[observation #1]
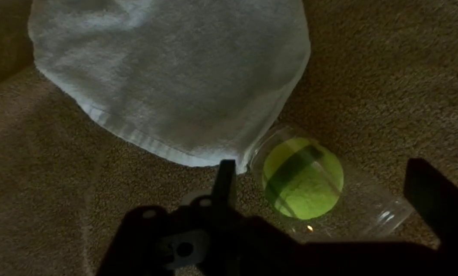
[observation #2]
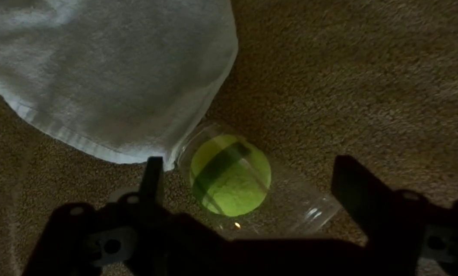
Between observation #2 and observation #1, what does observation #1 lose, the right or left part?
right
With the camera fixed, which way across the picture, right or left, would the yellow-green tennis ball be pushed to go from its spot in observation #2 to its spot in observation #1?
right
